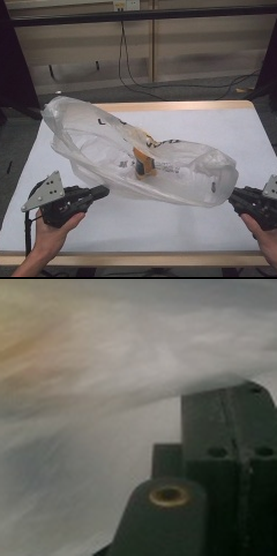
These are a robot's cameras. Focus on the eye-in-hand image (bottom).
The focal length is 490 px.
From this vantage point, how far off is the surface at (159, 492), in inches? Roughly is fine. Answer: Around 3 in
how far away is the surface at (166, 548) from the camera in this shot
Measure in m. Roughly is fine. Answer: Around 0.06 m
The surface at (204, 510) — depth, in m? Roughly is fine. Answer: Around 0.07 m
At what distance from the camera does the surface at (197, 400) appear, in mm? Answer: Around 114 mm
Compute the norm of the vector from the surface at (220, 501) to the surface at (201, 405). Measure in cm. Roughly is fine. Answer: Around 3 cm
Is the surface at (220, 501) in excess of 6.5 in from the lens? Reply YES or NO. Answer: NO
